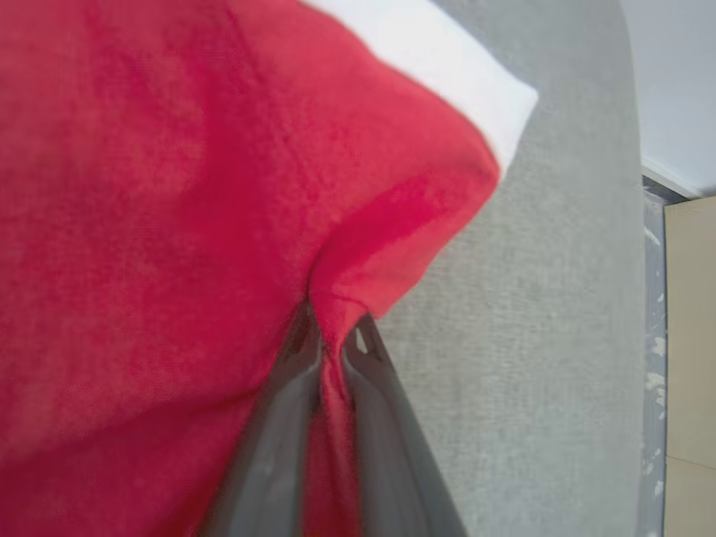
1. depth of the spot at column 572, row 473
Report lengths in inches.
about 6.8in
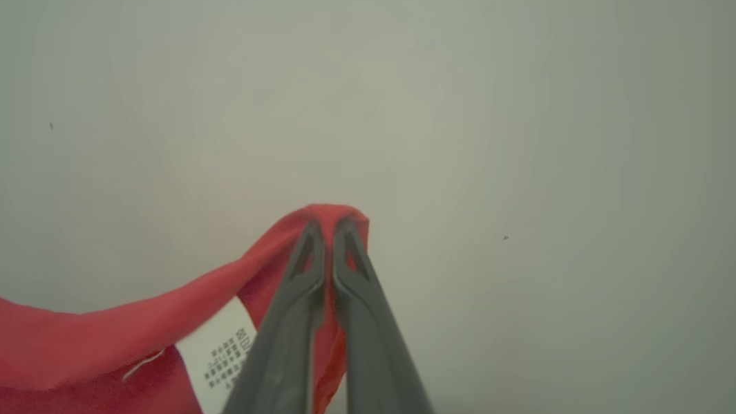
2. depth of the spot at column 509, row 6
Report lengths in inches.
about 17.3in
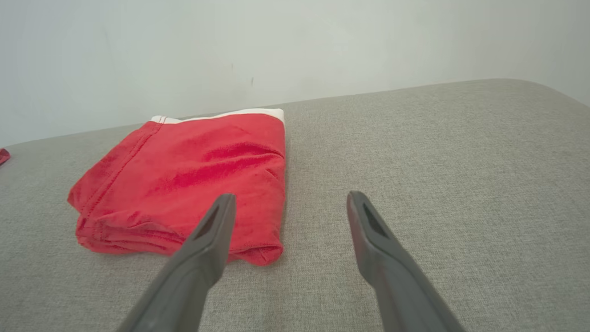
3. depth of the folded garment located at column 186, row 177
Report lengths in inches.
about 8.7in
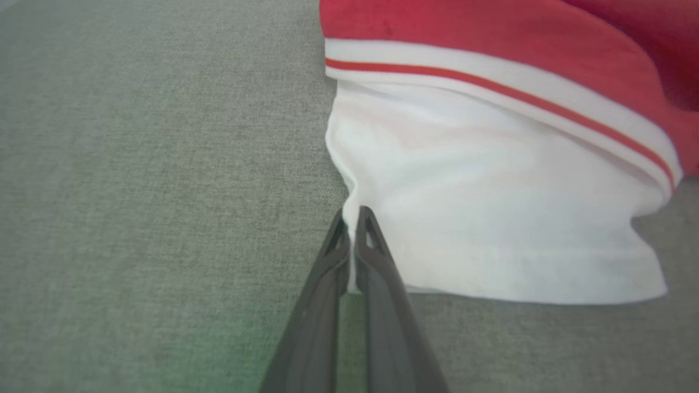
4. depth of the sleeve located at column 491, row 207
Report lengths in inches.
about 4.1in
